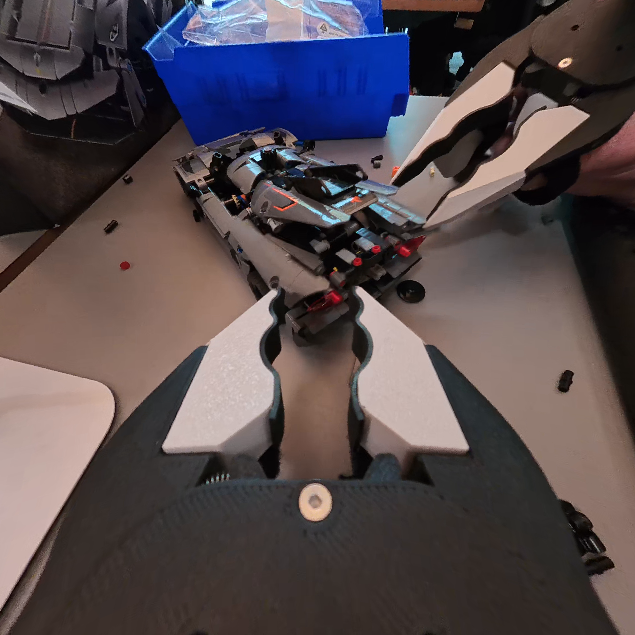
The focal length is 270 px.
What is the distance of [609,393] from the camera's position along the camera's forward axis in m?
0.18

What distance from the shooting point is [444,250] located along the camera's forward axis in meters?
0.26

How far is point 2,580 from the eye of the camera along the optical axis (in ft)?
0.45

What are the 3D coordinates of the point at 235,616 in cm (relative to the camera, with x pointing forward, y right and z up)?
(3.7, -1.2, -4.2)

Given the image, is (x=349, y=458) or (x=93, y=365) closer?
(x=349, y=458)

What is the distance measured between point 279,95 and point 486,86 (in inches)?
9.34

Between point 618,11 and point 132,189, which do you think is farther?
point 132,189

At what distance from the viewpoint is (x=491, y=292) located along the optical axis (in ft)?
0.74

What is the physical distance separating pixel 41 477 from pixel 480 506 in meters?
0.24

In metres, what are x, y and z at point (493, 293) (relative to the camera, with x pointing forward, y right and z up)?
(0.226, 0.149, 0.020)

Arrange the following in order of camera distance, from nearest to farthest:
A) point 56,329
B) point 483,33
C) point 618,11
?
1. point 618,11
2. point 56,329
3. point 483,33

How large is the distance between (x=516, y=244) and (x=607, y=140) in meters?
0.11

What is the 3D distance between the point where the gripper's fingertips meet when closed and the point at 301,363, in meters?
0.07

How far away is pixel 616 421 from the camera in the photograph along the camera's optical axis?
17.1 centimetres

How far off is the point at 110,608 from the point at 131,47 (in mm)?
505

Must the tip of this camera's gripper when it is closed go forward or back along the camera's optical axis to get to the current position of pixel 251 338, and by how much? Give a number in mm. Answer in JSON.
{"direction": "back", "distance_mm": 56}

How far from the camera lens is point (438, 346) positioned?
0.20 m

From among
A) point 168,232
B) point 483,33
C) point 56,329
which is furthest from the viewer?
point 483,33

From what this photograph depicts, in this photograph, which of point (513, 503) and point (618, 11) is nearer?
point (513, 503)

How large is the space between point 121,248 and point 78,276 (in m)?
0.05

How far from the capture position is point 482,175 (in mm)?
175

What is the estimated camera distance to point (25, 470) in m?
0.16

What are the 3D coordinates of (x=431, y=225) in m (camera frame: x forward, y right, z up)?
(0.194, 0.083, 0.067)

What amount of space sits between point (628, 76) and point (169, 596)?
0.28 metres

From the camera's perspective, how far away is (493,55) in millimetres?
185

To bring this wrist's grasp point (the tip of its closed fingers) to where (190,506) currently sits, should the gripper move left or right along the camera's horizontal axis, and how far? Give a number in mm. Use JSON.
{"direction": "left", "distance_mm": 23}

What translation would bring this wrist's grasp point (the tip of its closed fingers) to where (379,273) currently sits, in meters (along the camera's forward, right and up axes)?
(0.035, 0.043, 0.016)
